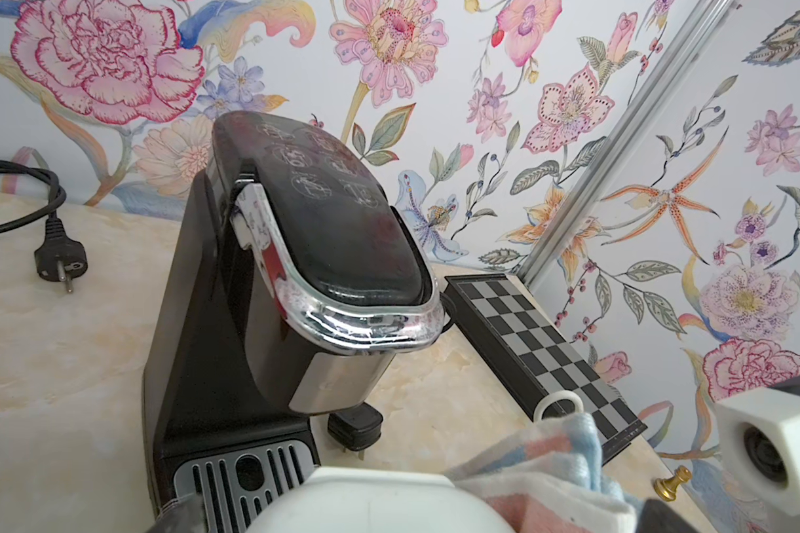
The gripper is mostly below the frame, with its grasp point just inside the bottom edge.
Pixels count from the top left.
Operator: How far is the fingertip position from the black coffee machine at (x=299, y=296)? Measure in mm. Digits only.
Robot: 113
